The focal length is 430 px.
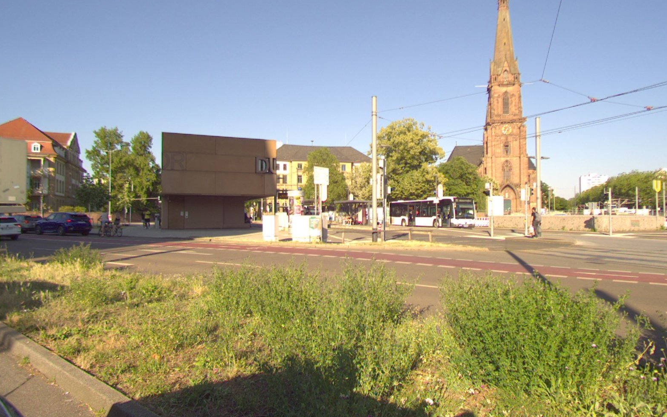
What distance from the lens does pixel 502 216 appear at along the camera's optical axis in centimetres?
4565

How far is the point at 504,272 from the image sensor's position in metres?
10.7

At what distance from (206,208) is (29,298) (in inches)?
1251

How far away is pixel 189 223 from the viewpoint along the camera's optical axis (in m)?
37.4

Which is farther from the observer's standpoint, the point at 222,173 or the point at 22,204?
the point at 222,173

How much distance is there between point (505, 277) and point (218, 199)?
31923mm

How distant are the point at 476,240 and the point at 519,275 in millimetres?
15939

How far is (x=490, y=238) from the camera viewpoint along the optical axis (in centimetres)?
2687

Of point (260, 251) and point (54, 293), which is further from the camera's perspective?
point (260, 251)

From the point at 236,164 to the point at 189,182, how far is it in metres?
4.05

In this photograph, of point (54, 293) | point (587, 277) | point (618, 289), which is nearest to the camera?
point (54, 293)

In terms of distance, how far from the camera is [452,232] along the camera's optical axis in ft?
106

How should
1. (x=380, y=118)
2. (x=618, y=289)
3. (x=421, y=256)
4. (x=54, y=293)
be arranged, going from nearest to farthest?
1. (x=54, y=293)
2. (x=618, y=289)
3. (x=421, y=256)
4. (x=380, y=118)

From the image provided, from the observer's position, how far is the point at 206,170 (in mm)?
34572

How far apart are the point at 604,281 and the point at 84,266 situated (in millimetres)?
12267

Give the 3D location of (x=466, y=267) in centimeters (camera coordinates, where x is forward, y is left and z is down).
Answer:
(1181, -372, 159)

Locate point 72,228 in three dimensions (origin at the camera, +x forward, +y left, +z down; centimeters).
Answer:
(2937, 1767, 131)

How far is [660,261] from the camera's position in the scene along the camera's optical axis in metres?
13.3

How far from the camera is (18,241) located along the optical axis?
26.1m

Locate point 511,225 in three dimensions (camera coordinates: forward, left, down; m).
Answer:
(44.29, -18.65, 1.67)

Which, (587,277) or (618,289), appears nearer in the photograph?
(618,289)

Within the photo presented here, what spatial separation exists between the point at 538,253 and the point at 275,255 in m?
10.2

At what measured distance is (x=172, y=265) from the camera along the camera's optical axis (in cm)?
1304
